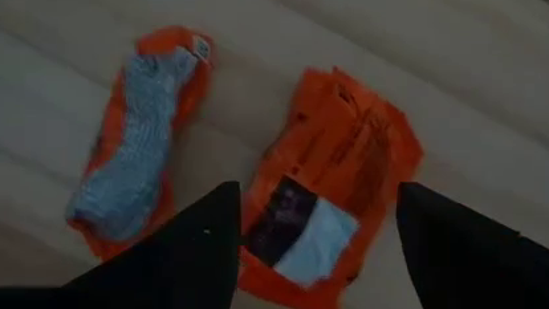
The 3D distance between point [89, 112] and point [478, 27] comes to fifteen centimetres.
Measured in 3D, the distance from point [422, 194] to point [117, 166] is nine centimetres.
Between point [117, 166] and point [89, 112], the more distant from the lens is point [89, 112].
